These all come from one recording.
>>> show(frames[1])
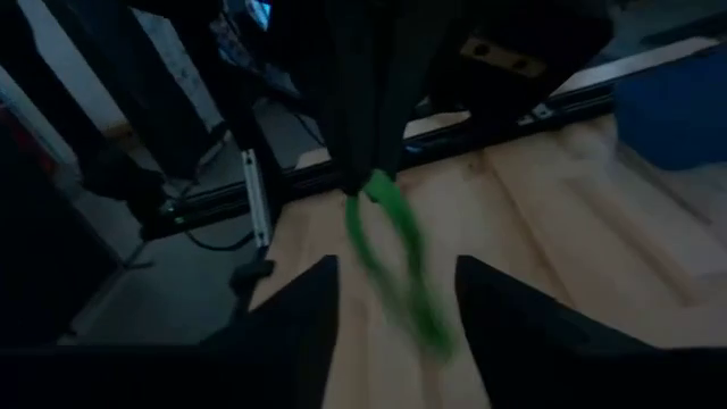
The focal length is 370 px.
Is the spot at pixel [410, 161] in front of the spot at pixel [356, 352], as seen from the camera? No
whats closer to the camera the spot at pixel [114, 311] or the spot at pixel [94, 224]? spot at pixel [114, 311]
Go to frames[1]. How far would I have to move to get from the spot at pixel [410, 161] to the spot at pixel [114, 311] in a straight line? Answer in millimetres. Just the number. 2053
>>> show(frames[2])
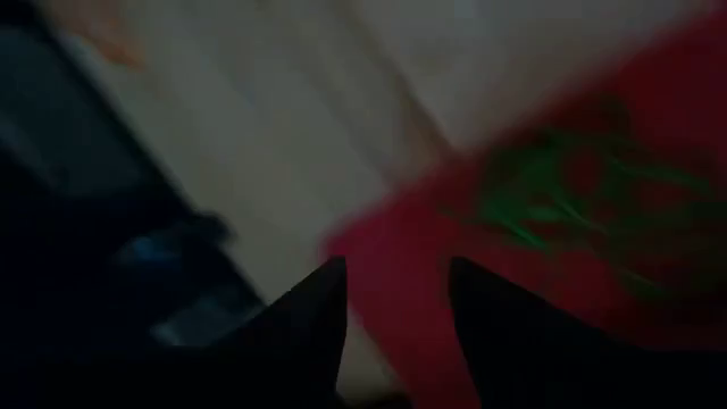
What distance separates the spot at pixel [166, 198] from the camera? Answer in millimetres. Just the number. 298
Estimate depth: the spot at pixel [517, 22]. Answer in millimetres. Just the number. 165
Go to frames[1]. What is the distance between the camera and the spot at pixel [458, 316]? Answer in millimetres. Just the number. 339
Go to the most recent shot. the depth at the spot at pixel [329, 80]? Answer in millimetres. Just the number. 210
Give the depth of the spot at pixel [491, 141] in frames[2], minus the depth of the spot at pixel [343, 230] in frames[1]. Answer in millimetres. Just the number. -323
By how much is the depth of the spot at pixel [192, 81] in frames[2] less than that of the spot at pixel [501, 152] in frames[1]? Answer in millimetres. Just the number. 292
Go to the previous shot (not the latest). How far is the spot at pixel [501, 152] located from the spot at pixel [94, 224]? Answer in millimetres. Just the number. 2658
